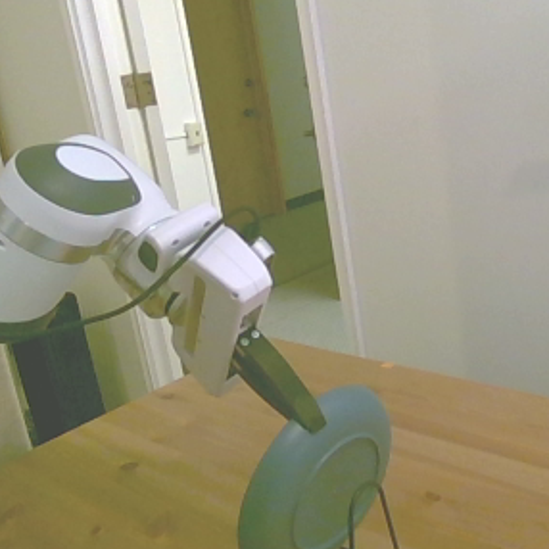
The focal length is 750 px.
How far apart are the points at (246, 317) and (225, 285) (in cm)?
7.5
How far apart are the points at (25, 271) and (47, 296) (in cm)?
3.4
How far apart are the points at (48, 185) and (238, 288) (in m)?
0.165
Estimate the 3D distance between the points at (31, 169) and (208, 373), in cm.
24.4
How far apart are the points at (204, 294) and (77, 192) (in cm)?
12.7
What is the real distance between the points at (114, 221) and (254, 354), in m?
0.161
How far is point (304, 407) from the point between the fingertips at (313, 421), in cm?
1.6
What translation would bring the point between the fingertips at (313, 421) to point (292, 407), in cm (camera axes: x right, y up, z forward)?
-1.7, 1.4, -1.0
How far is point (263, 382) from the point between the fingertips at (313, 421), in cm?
5.4
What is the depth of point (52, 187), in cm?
57.7
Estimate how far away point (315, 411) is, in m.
0.641
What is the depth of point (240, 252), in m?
0.602
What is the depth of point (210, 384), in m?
0.720
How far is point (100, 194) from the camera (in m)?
0.601
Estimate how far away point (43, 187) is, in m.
0.575
